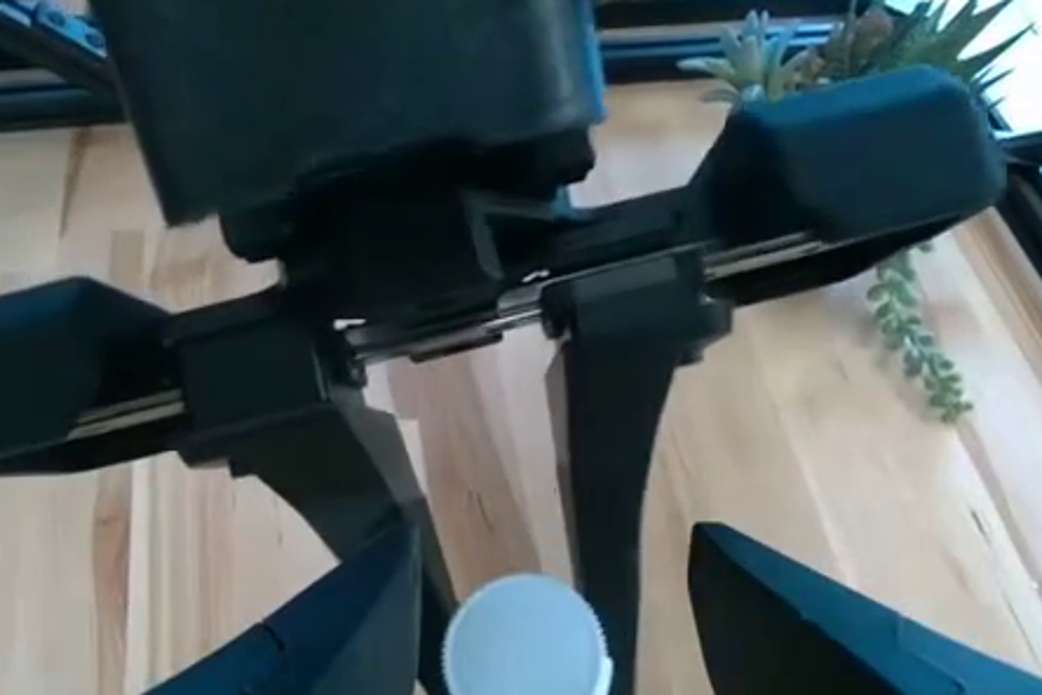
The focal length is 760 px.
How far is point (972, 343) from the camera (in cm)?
41.0
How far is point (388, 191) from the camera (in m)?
0.115
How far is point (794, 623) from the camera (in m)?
0.077
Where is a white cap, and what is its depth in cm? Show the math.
Position in the image: (524, 658)
Edge pixels: (448, 685), (601, 638)
Span in the image = √((601 − 448)² + (685 − 638)²) = 160 px
Actual span ≈ 2.5 cm
Depth = focal length × actual span / span in the image = 760 × 2.5 / 160 = 11.9 cm
